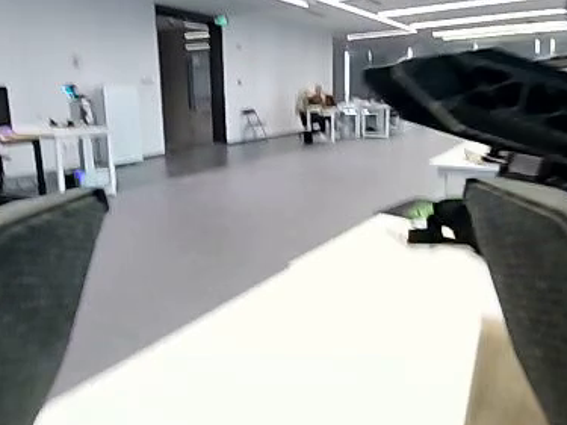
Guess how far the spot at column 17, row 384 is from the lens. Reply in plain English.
Its depth is about 6.5 centimeters.
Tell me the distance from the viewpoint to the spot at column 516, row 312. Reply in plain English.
Close to 8.5 centimeters.
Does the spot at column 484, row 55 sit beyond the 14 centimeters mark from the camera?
Yes
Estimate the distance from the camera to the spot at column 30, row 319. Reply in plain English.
Looks like 6.9 centimeters.
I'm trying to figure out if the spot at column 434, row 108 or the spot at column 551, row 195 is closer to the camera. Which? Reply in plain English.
That's the spot at column 551, row 195.
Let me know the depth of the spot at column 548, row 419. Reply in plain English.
Maybe 8.0 centimeters.
